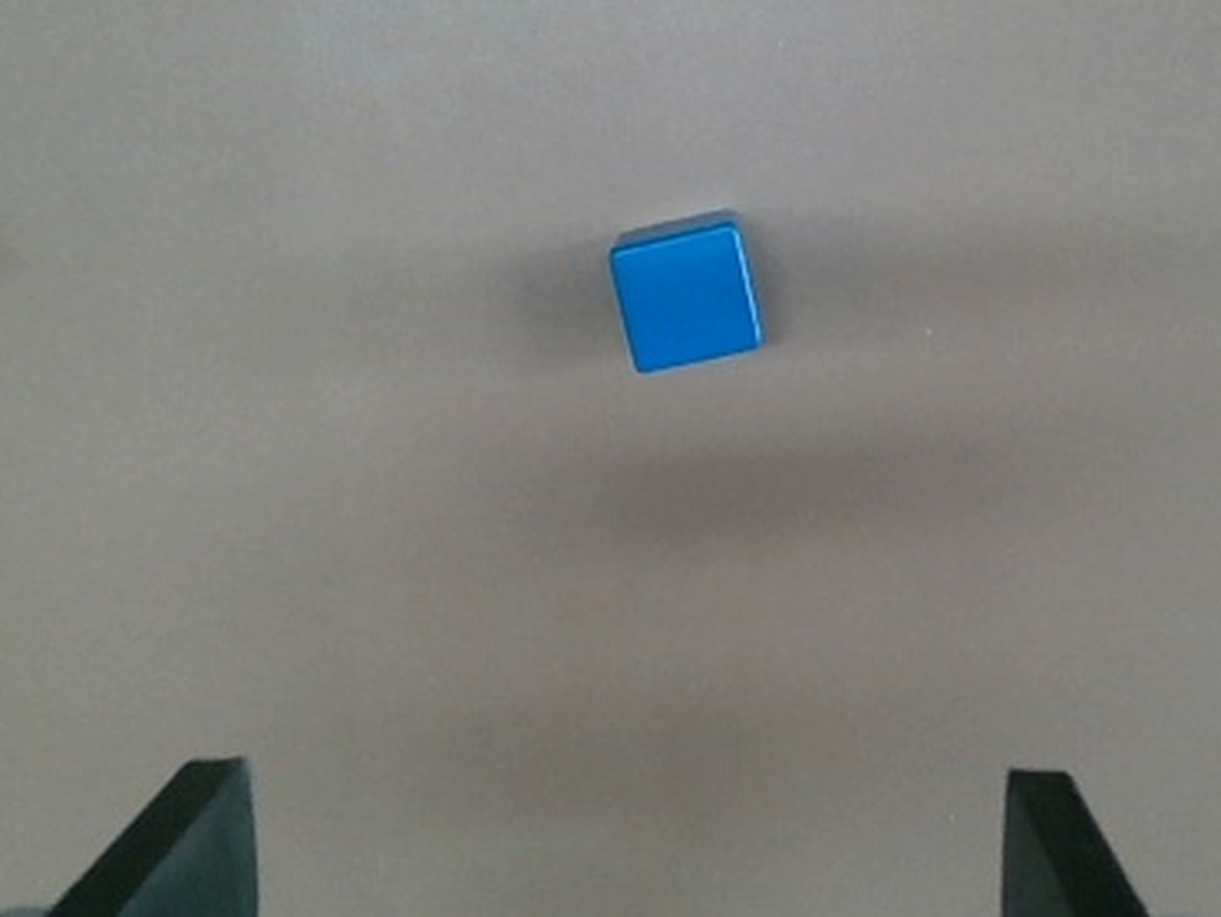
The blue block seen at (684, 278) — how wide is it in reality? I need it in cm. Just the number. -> 5.0
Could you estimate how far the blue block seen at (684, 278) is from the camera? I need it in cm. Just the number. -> 48.0
